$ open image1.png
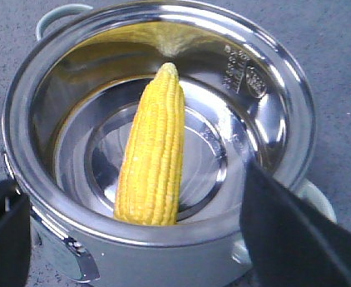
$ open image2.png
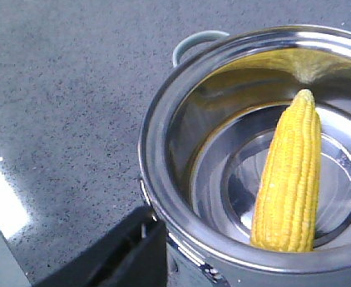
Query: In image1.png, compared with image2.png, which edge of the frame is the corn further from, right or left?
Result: Right
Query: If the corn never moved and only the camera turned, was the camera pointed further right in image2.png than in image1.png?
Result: No
